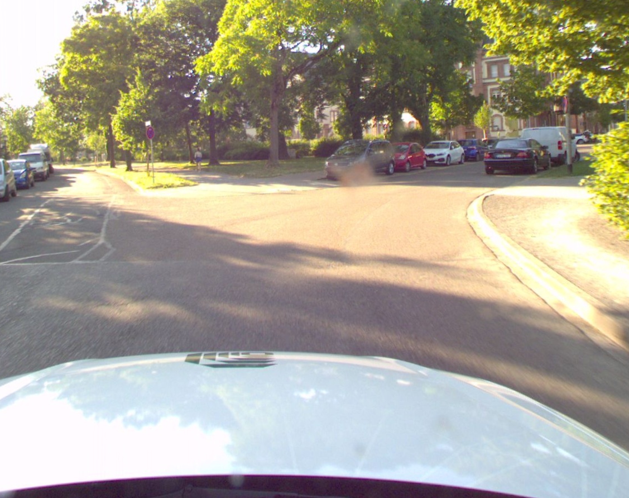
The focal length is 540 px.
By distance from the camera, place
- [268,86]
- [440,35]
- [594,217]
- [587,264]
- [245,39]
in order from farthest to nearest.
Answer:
[440,35] > [268,86] > [245,39] > [594,217] > [587,264]

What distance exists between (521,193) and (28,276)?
12.6 meters

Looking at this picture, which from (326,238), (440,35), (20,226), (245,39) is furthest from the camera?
(440,35)

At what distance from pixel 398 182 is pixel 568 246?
42.3 feet

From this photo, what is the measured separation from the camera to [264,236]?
9.08 meters

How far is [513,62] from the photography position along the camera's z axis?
995cm

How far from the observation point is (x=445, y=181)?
19709mm

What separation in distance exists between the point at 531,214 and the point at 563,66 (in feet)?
8.37

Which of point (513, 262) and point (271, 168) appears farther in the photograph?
point (271, 168)

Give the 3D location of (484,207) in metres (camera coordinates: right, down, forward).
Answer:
(3.31, -0.90, 11.69)

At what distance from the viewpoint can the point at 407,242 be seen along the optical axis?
8.62m

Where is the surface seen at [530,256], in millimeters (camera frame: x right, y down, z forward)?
(2465, 29, 7054)

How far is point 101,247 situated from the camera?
27.2 ft

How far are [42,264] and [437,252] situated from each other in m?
5.42

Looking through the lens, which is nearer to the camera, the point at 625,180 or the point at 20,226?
the point at 625,180

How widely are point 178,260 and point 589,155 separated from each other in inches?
242

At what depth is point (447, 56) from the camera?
46.1 meters

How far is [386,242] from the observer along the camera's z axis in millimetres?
8686

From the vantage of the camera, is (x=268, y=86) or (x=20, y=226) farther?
(x=268, y=86)

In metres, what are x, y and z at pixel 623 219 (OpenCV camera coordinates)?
(4.02, -0.46, 8.10)

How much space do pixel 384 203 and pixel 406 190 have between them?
3.22m

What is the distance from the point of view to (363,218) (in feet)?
37.3

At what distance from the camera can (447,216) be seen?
11.3 meters
